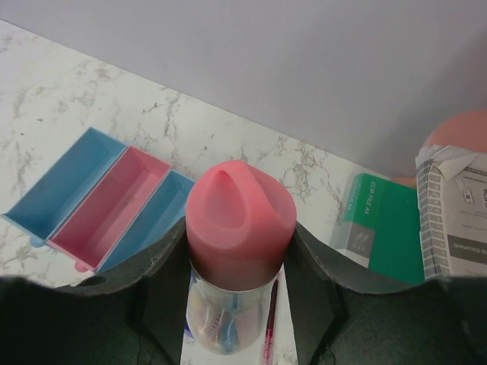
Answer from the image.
teleop here, will the pink cap near (240, 212) fit between the pads at 3 cm open? (yes/no) Answer: No
please estimate depth for the pink cap near (240, 212) Answer: Around 10.4 cm.
